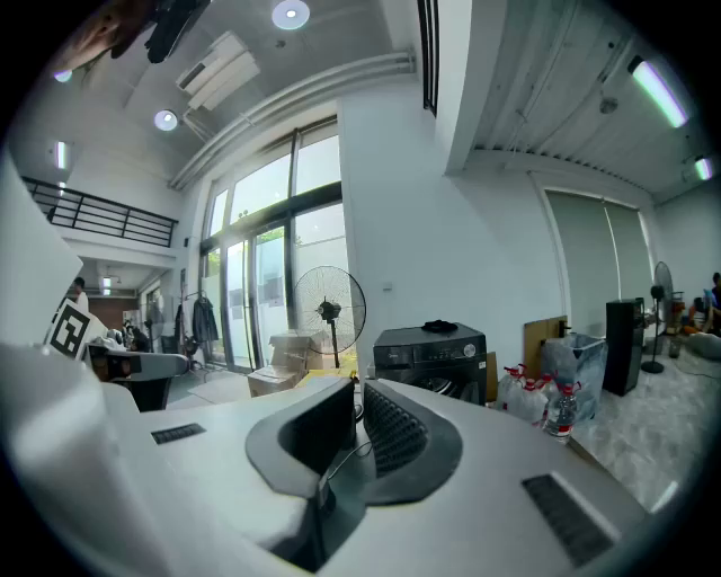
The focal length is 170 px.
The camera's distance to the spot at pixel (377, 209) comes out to 6 ft.
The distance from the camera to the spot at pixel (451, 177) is 5 ft.
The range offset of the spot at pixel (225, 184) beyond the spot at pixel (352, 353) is 4 ft.
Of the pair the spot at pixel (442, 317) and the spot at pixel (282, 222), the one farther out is the spot at pixel (282, 222).
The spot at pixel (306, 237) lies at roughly 8 ft from the camera.
